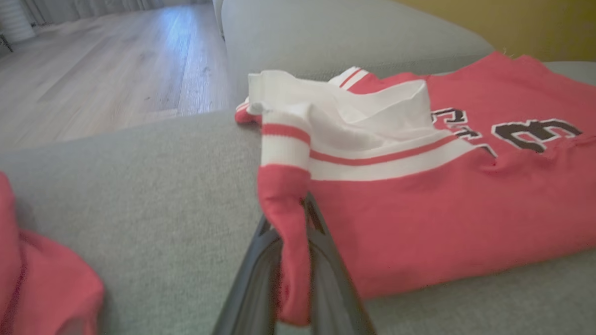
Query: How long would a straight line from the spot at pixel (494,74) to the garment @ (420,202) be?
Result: around 0.259 meters
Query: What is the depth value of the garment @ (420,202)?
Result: around 0.128 meters
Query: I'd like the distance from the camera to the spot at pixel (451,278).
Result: around 0.107 meters
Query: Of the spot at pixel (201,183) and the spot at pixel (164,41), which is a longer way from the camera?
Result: the spot at pixel (164,41)
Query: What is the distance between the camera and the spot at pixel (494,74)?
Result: around 0.284 meters
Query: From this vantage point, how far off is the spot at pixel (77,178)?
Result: around 0.182 meters
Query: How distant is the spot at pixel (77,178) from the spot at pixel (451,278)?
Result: around 0.258 meters
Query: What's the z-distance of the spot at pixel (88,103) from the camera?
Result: around 1.079 meters
